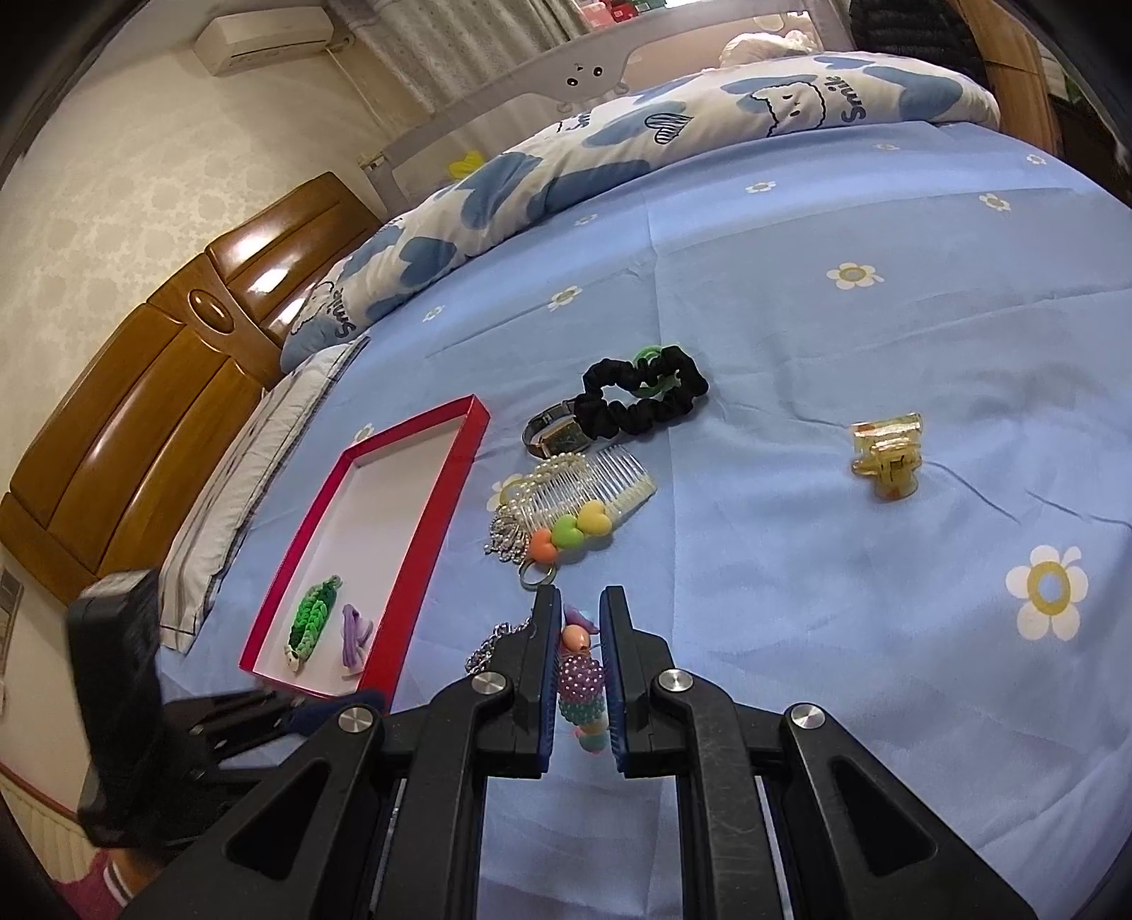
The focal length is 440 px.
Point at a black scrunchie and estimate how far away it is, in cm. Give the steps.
Position in the image: (599, 417)
Endpoints: (574, 406), (706, 380)
Span in the image = sqrt((706 - 574)^2 + (406 - 380)^2) = 135 px
Real span ≈ 9.0 cm
Distance = focal length * real span / span in the image = 440 * 9.0 / 135 = 29.3 cm
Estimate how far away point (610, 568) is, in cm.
22.9
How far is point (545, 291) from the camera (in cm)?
53.6
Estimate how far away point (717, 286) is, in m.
0.359
